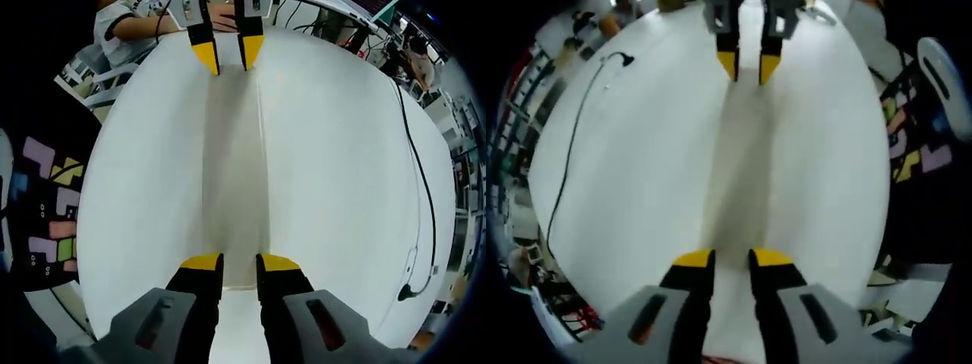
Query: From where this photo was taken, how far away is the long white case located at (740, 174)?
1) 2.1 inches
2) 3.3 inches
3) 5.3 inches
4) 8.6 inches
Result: 3
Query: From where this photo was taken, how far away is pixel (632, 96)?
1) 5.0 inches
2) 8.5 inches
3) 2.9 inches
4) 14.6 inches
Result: 2
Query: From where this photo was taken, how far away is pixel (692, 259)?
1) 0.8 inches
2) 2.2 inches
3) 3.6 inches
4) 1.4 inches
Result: 3
